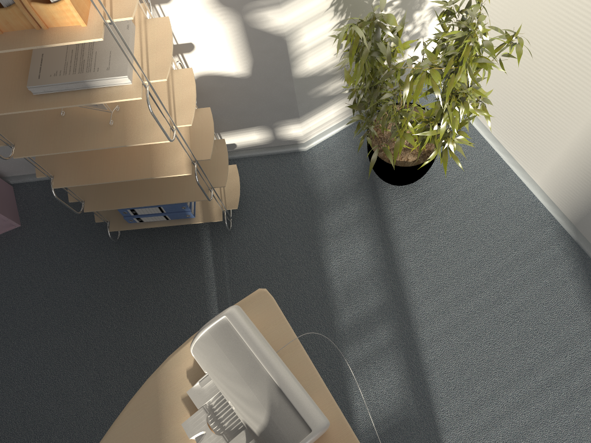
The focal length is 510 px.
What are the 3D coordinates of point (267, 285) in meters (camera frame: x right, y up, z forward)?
(-0.13, -0.30, 2.40)

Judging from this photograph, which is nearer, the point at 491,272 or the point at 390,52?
the point at 390,52

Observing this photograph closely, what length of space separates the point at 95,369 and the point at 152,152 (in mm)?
1073

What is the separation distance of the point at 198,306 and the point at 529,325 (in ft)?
4.87

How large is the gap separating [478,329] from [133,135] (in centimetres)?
163

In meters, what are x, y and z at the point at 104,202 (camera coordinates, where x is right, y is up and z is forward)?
(-0.82, 0.08, 2.21)

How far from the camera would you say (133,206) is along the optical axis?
7.19 feet

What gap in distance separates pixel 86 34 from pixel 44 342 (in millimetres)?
1693

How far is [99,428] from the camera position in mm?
2250

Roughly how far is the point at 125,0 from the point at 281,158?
1421 millimetres

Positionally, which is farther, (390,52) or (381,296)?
(381,296)

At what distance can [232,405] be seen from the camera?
4.71 feet

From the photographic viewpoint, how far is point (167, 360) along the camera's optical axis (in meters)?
1.60

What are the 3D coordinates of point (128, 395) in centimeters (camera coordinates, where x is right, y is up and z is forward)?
(-74, -78, 229)

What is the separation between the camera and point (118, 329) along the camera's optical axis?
7.87ft

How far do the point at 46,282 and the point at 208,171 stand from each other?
1040 millimetres

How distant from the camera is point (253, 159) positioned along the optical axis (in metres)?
2.65

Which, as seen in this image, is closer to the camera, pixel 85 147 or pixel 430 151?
pixel 85 147

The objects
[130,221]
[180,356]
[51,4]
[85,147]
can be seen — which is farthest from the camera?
[130,221]

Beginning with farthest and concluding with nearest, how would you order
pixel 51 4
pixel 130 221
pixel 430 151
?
pixel 130 221 > pixel 430 151 > pixel 51 4

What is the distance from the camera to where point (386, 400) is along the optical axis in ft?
7.12

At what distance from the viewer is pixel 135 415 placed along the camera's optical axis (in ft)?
5.07

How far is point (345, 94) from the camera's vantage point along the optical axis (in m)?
2.45
